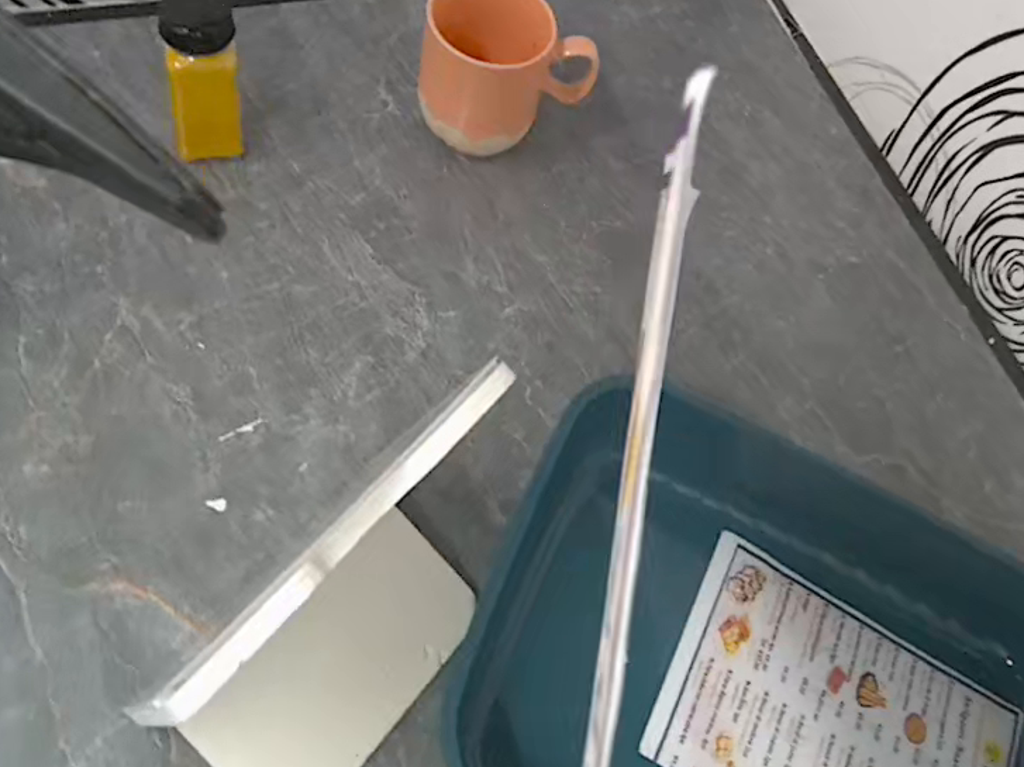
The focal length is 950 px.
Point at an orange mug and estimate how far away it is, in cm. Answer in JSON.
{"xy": [521, 44], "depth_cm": 68.6}
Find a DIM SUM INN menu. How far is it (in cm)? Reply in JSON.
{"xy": [813, 725], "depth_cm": 54.4}
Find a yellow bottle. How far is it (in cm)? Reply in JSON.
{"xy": [193, 9], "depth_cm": 56.6}
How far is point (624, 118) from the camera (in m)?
0.762
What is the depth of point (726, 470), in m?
0.584
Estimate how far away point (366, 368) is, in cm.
59.5
